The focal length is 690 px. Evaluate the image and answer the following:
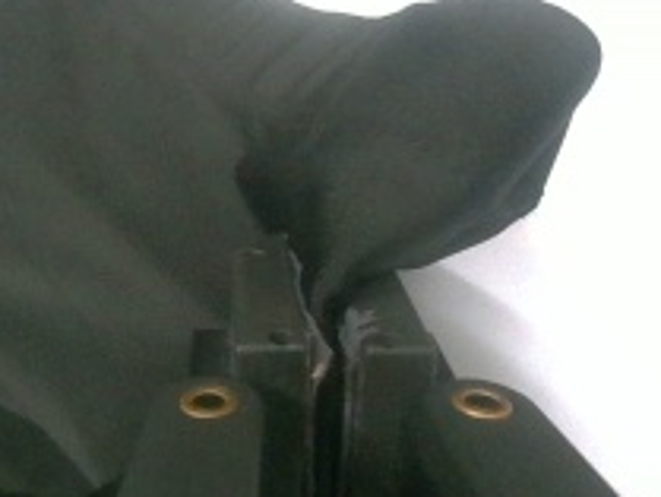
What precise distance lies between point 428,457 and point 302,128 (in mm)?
71

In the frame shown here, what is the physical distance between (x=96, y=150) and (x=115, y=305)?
39 mm

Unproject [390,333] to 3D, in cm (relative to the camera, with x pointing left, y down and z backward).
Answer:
(-0.7, 1.0, -8.2)

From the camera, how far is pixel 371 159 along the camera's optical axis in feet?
0.356

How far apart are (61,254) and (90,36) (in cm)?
5.3

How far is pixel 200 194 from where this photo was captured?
0.451 feet

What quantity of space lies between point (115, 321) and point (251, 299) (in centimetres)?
5.3

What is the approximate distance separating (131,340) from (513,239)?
97mm

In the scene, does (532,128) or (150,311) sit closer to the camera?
(532,128)

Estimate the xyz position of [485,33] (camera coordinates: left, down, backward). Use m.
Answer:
(-0.023, -0.032, -0.108)

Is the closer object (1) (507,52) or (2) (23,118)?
(1) (507,52)

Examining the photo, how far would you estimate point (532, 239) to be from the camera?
17.5 cm

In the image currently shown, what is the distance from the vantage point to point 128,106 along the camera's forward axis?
0.491 feet

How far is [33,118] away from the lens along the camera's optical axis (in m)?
0.152

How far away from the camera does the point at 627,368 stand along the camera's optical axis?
0.156 meters

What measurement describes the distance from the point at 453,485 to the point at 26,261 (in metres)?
0.113

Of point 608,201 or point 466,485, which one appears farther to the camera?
point 608,201

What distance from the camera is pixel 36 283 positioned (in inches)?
5.57

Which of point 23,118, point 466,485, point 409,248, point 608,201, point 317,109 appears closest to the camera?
point 466,485

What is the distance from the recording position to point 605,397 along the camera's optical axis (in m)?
0.153

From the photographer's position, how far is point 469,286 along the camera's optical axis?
170mm

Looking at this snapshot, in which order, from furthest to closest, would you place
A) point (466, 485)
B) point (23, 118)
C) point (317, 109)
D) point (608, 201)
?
1. point (608, 201)
2. point (23, 118)
3. point (317, 109)
4. point (466, 485)

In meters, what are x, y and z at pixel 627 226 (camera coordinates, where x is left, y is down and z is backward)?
(-0.069, -0.005, -0.174)
